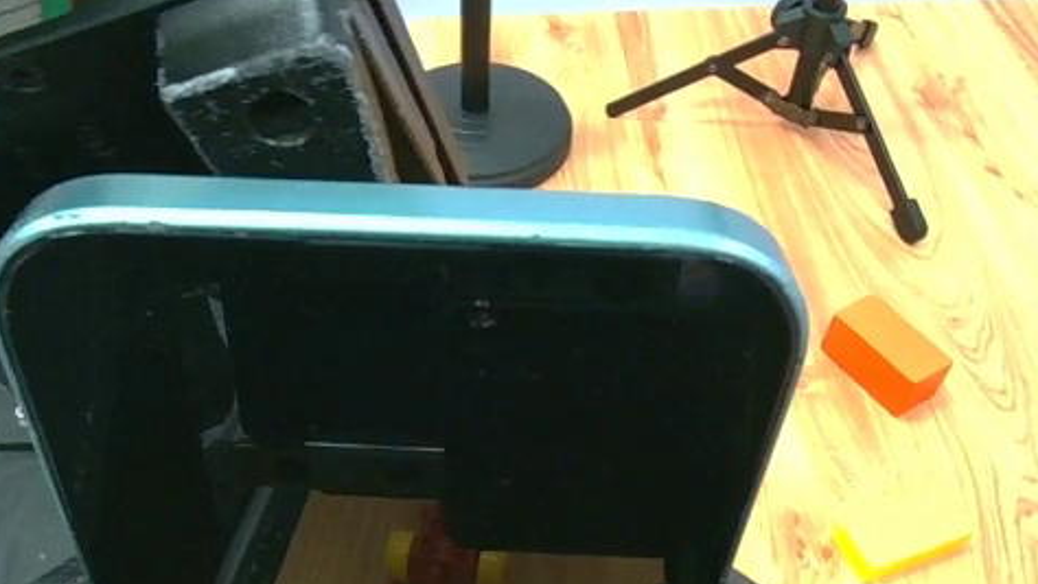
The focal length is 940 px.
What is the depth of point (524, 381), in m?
0.085
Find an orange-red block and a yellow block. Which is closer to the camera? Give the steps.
Orange-red block: pixel (883, 353), depth ~ 41.9 cm
Yellow block: pixel (890, 543), depth ~ 37.8 cm
Comparison: 37.8 < 41.9
Closer to the camera: yellow block
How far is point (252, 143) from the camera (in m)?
0.109
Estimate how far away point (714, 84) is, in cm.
57.9
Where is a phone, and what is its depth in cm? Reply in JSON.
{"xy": [316, 359], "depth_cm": 8.4}
